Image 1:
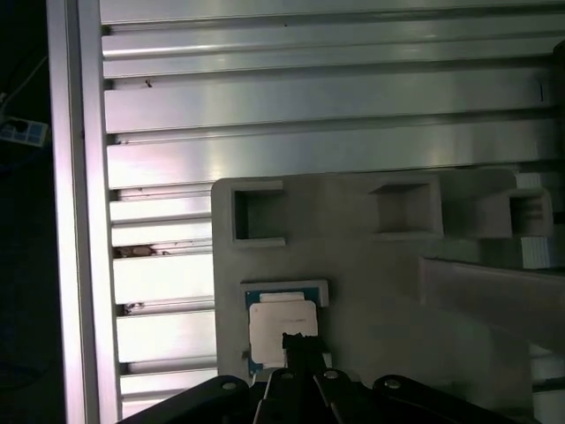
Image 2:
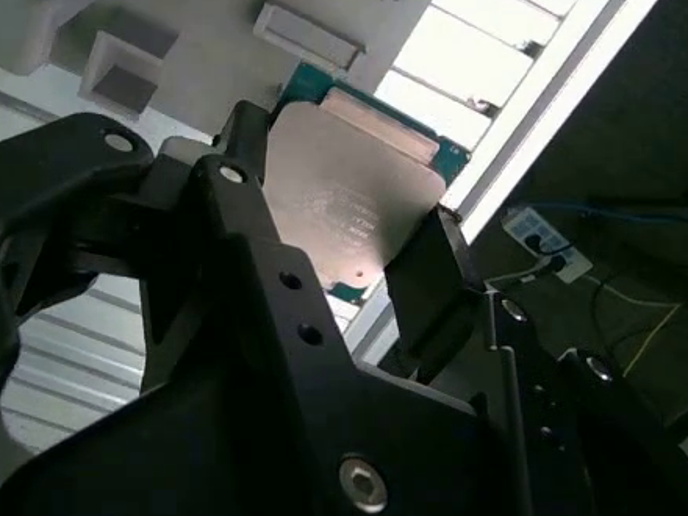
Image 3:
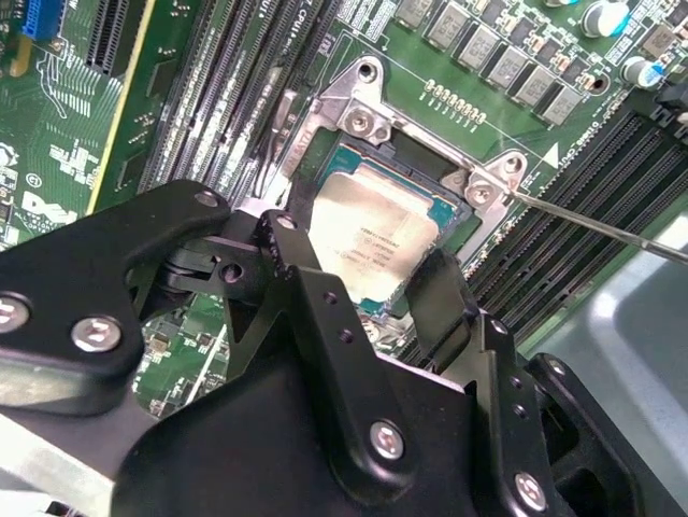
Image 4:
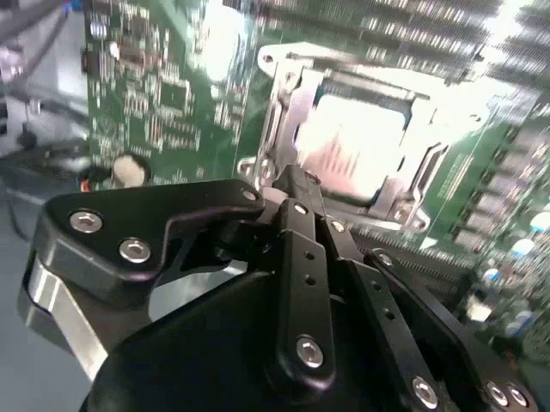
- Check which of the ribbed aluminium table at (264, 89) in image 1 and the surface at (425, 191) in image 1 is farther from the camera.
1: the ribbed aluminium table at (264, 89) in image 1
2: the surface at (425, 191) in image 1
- 1: the ribbed aluminium table at (264, 89) in image 1
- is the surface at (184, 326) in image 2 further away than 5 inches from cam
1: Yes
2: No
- 2: No
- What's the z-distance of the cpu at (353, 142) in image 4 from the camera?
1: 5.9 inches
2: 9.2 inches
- 1: 5.9 inches
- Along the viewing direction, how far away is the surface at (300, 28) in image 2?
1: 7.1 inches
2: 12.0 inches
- 2: 12.0 inches
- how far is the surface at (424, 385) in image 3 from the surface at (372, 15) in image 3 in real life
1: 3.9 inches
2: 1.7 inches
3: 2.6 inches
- 1: 3.9 inches
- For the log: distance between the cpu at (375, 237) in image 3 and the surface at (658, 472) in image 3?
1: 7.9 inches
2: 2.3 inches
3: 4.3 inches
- 3: 4.3 inches
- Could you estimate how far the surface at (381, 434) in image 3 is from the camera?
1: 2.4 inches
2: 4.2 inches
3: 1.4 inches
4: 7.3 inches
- 1: 2.4 inches
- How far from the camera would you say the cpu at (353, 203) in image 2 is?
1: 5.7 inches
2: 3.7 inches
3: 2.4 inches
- 1: 5.7 inches
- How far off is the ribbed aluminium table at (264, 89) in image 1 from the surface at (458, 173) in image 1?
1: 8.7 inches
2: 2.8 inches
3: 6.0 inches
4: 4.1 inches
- 3: 6.0 inches
